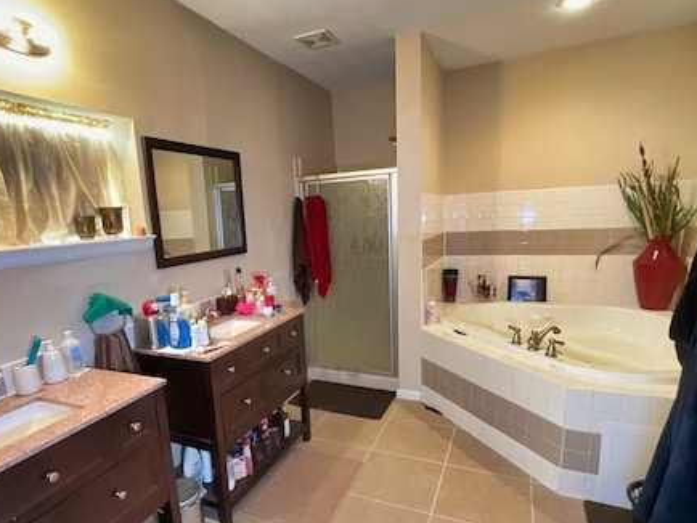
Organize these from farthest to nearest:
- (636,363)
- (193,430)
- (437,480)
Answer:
(636,363)
(437,480)
(193,430)

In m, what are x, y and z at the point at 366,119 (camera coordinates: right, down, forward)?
(0.13, -1.21, 3.80)

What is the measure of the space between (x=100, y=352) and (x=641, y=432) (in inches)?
92.6

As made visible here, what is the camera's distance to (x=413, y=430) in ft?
8.67

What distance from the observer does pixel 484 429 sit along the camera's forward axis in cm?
247

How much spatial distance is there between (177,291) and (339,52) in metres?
1.96

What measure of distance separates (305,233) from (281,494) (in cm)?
184

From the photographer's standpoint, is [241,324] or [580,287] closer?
[241,324]

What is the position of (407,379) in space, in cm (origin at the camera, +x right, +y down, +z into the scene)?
(42, 88, 308)

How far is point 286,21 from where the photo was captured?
8.09 ft

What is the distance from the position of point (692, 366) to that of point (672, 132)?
2.75 meters

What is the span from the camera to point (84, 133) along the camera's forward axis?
1.73 metres

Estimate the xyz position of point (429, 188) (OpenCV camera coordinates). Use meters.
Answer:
(0.55, -0.50, 3.06)

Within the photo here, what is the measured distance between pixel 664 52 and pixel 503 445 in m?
2.74

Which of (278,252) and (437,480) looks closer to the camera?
(437,480)

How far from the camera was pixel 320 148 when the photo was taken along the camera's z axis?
3.63 metres

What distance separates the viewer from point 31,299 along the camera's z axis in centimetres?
145

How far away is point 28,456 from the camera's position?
994 mm

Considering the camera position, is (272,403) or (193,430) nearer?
(193,430)

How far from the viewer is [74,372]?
4.94ft

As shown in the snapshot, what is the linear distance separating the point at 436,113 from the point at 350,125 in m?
0.88

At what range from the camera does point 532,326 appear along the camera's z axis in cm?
323

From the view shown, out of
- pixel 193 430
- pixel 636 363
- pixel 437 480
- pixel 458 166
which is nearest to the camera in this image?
pixel 193 430
